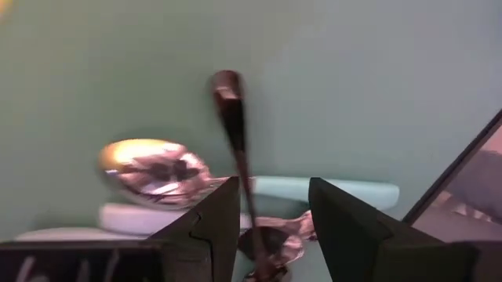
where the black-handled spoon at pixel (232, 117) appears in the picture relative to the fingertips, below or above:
above
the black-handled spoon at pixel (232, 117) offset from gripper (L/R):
2.2 cm to the left
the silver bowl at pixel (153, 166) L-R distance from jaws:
6.5 cm to the left
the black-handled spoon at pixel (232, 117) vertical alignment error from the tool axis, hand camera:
2.0 cm up
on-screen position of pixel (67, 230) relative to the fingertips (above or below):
below
